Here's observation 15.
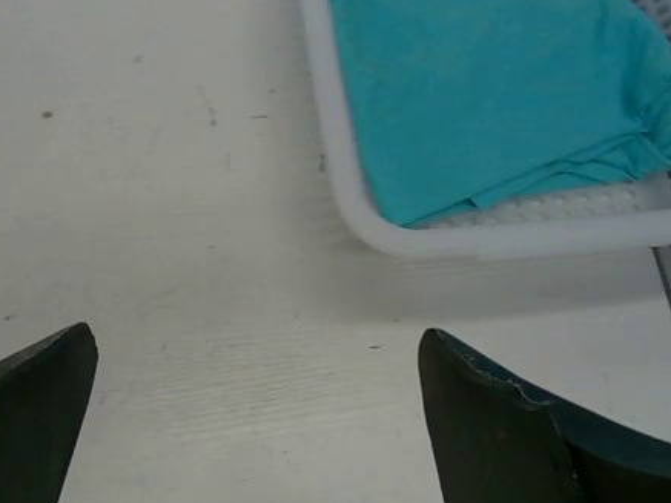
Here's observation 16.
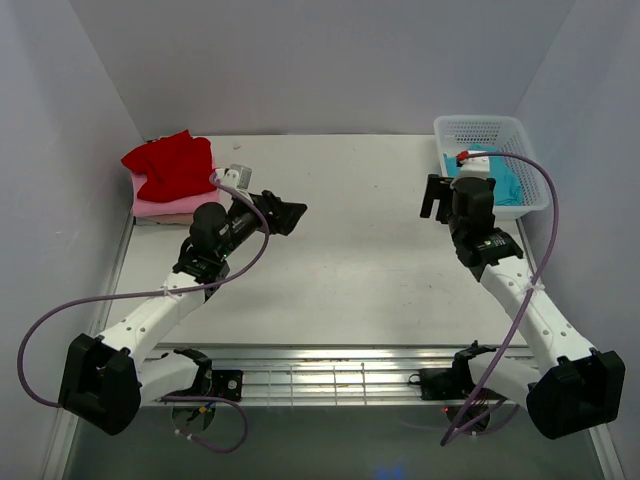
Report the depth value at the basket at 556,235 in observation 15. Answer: 28.9 cm
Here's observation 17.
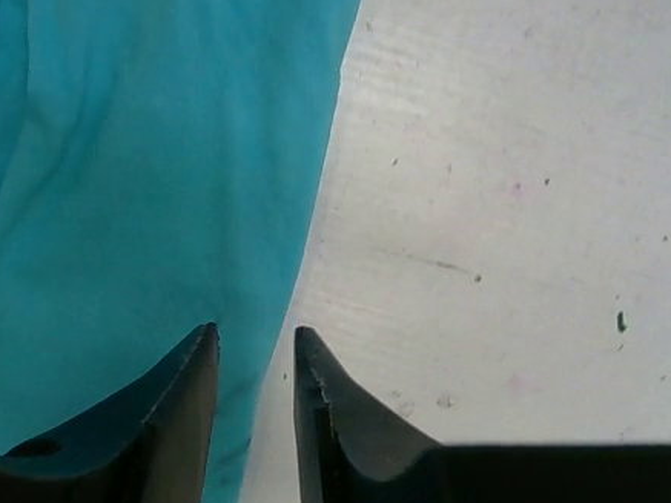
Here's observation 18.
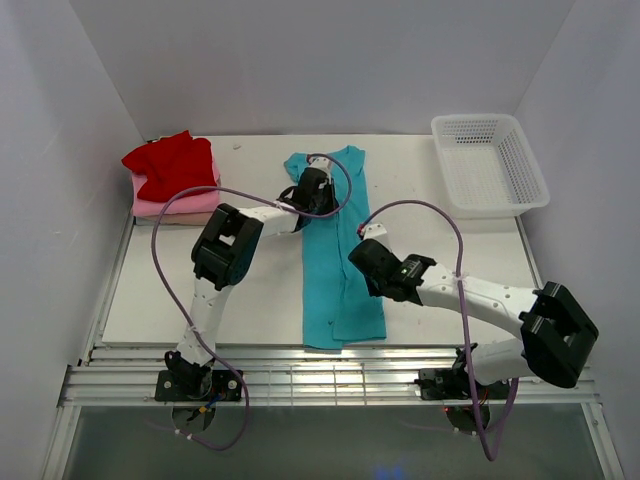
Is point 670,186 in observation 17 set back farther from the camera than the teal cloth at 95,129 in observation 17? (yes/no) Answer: yes
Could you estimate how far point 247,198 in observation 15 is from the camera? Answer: 39.0 cm
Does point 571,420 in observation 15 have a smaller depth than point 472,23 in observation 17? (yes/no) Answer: yes
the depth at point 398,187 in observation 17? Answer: 20.7 cm
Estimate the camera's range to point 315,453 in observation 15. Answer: 34.3 cm
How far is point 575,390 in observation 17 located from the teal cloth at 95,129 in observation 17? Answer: 19.8 cm
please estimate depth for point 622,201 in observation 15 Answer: 41.5 cm
